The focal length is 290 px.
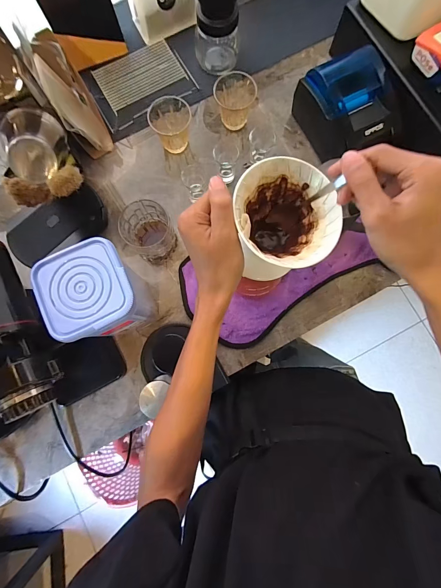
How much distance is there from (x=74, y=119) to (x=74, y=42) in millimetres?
166

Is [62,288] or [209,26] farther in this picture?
[209,26]

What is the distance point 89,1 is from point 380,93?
20.58 inches

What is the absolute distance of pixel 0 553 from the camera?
1.31 metres

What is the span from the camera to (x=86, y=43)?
57.7 cm

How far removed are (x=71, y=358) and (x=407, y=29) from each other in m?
0.77

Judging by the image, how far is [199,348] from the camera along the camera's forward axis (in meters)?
0.31

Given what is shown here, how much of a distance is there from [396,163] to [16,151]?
1.473 ft

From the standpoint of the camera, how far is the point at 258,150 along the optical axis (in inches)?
20.91

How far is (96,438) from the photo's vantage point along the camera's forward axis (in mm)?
498

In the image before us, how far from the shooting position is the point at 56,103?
514 mm

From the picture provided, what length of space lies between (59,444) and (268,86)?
77.3 cm

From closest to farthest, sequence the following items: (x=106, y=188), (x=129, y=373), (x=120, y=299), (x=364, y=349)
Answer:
(x=120, y=299) → (x=129, y=373) → (x=106, y=188) → (x=364, y=349)

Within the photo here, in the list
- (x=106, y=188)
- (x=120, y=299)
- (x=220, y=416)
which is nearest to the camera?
(x=120, y=299)

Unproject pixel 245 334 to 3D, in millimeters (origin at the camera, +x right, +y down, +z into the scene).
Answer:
(44, 71, 519)

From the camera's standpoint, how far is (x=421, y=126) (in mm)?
485

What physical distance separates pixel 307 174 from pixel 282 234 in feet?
0.23

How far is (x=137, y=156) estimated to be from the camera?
58.0 centimetres

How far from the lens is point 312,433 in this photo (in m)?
0.38

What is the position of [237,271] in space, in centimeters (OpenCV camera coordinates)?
(1.7, -2.2, 29.5)

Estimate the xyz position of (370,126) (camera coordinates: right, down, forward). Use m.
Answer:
(0.248, -0.279, 0.488)

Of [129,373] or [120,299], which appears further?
[129,373]

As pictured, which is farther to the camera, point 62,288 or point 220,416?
point 220,416
